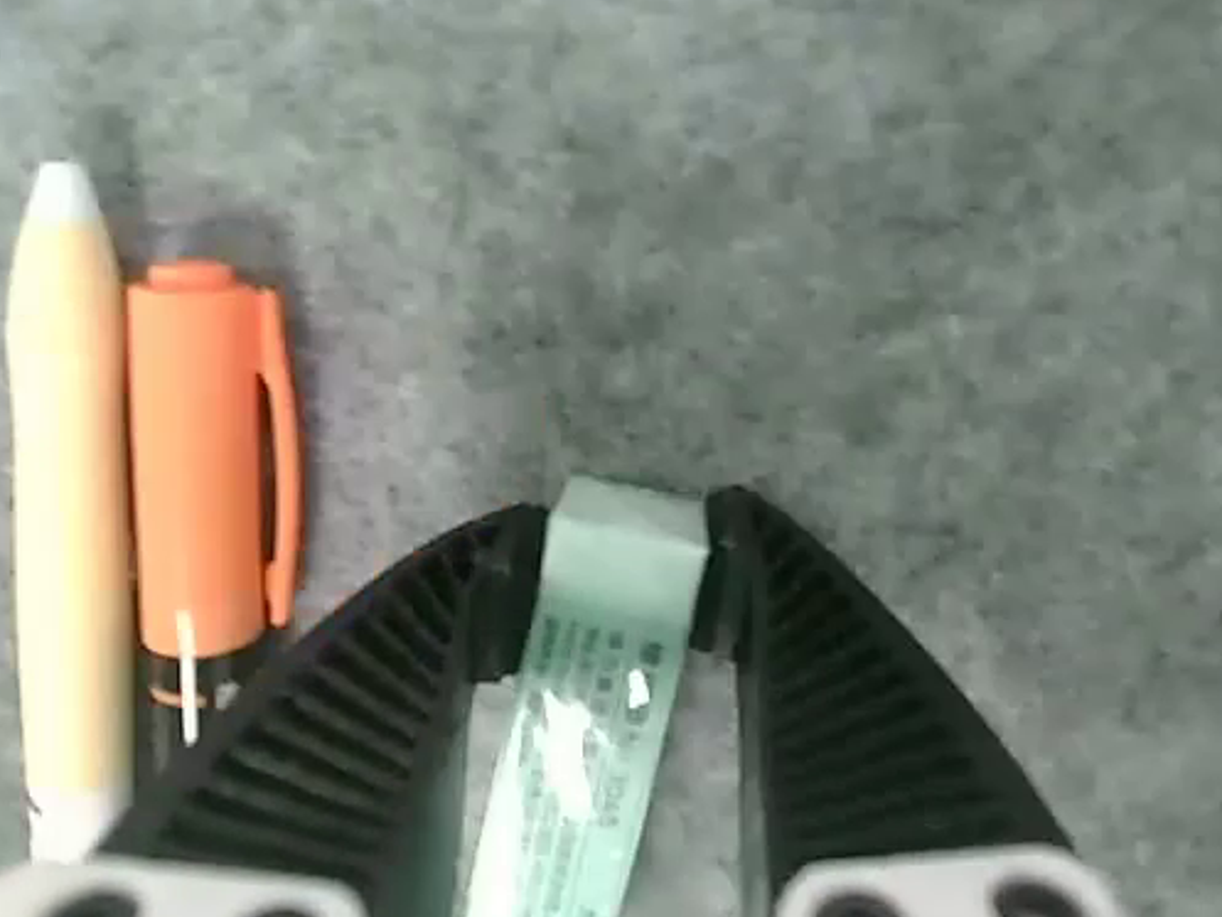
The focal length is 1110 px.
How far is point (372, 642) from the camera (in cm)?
10.1
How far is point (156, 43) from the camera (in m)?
0.116
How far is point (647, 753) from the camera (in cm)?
11.5
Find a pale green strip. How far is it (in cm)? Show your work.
Location: (586, 721)
Opposite edges: (514, 707), (663, 740)
Apparent span = √((663 - 514)² + (740 - 707)²) = 153 px
True span ≈ 1.6 cm
Depth = focal length × true span / apparent span = 1110 × 1.6 / 153 = 11.6 cm
